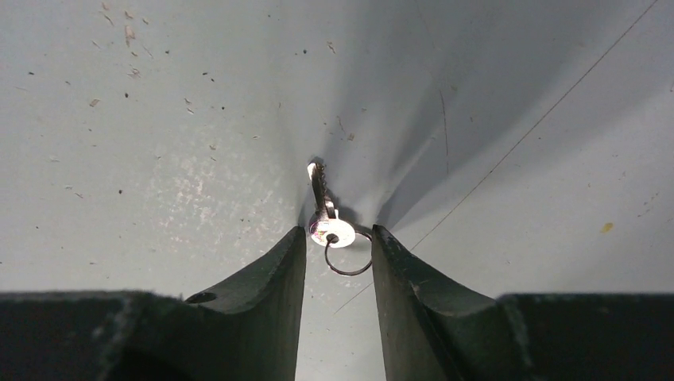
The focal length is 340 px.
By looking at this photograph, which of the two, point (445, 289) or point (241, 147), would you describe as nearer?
point (445, 289)

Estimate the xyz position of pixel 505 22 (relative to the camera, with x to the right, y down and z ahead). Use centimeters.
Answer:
(4.8, -4.9, 9.8)

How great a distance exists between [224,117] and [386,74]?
56 mm

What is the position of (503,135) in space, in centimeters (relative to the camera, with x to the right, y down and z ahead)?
(5.8, -2.0, 12.0)

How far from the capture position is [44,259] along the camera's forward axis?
0.531 ft

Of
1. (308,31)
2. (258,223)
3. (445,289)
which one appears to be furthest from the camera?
(258,223)

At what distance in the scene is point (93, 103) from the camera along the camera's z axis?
0.370 feet

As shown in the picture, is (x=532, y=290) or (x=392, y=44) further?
(x=532, y=290)

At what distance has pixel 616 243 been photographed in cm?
15.4

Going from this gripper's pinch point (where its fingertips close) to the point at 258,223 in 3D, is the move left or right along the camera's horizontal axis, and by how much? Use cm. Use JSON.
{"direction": "left", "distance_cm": 3.4}

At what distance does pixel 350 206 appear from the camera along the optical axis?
0.14 meters

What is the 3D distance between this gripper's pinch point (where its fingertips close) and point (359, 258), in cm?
2.0

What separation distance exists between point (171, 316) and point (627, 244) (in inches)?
7.50

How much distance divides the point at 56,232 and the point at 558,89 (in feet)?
0.68

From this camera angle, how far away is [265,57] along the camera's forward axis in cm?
10.4

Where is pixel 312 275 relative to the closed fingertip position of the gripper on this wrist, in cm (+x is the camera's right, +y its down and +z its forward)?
(-1.3, 2.4, 1.9)

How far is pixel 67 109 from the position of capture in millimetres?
114

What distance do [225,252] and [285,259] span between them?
0.07 m

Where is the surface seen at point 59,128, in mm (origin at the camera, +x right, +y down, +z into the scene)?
(-98, -22, 119)

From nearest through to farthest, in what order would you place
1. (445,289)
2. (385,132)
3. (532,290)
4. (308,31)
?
(445,289), (308,31), (385,132), (532,290)

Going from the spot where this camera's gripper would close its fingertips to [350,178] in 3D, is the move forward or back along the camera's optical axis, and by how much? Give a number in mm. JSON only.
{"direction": "back", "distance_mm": 18}

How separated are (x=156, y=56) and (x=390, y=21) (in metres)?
0.07

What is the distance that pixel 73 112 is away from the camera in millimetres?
115

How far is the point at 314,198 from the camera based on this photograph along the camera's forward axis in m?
0.14

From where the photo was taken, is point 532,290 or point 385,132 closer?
point 385,132

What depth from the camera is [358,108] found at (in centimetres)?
11.4
